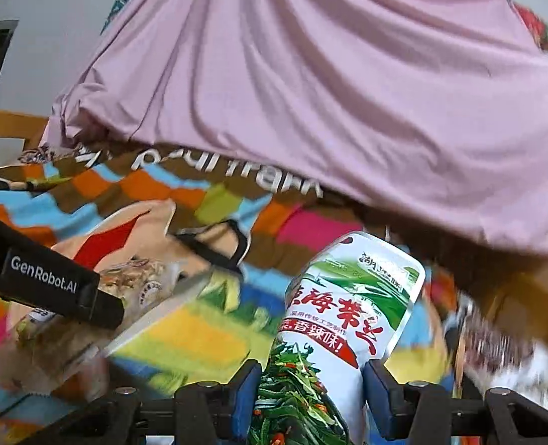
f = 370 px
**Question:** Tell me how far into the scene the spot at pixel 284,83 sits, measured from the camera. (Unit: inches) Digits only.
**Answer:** 31.9

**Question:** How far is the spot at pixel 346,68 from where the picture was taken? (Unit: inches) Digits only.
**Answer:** 29.7

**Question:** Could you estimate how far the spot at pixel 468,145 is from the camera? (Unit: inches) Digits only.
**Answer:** 25.3

